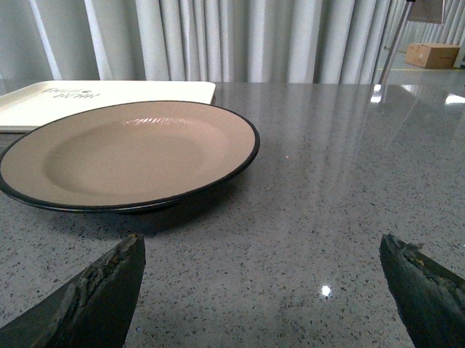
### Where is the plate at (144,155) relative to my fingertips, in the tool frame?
Shift 10.2 centimeters left, 6.2 centimeters down and 19.8 centimeters forward.

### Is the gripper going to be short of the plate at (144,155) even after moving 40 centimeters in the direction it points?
No

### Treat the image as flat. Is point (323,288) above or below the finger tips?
In the image, point (323,288) is below the finger tips.

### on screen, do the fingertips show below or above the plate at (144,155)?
The fingertips appear below the plate at (144,155) in the photo.

